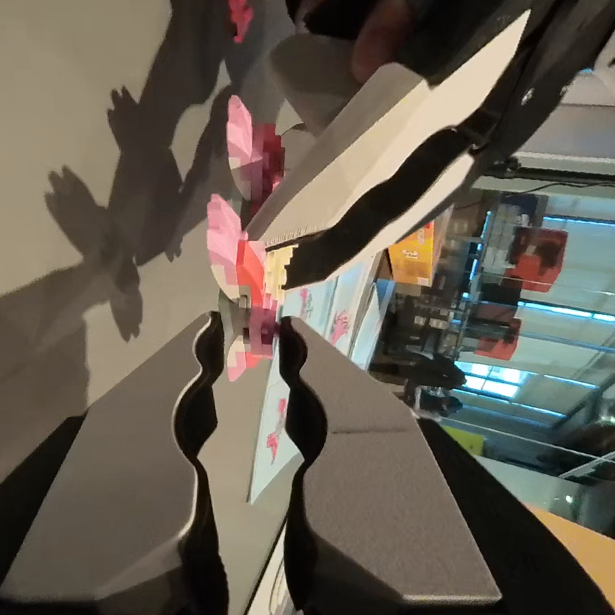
> Range to point (420, 612), in millimetres? Answer in JSON.
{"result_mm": 60}
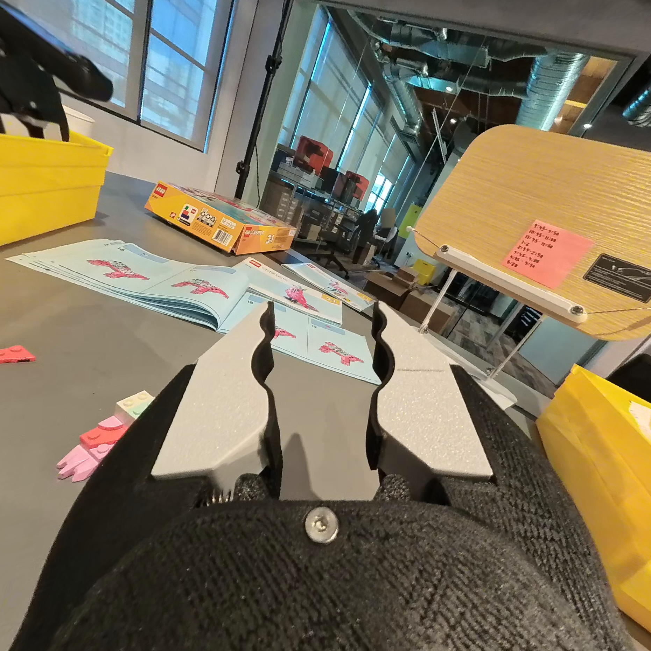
> Range to point (417, 393), in millimetres? Answer in JSON.
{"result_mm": 82}
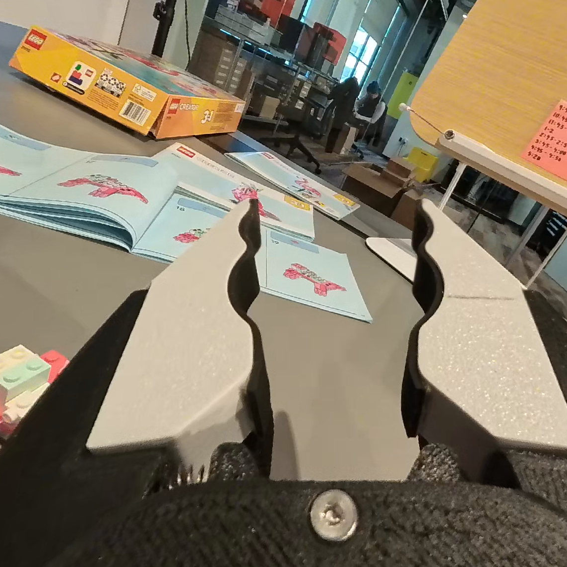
> Range to point (178, 186), in millimetres? Answer in JSON.
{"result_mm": 421}
